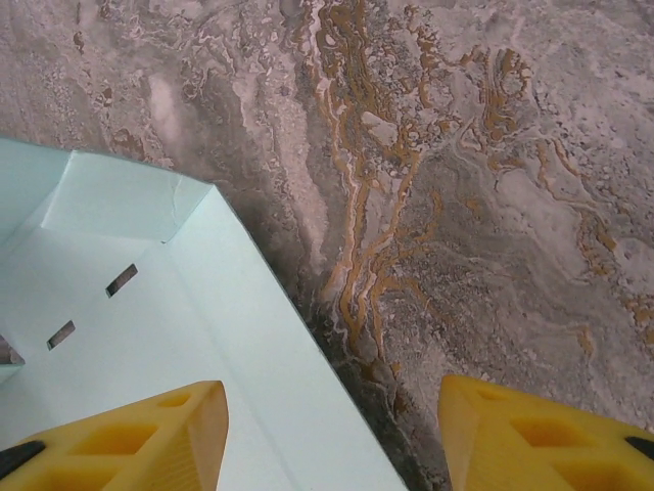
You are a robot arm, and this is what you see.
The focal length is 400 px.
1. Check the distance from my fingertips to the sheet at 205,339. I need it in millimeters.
Estimated at 78 millimeters.
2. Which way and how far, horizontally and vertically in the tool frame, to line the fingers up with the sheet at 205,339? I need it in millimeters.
The gripper should go 48 millimeters left and 27 millimeters down.
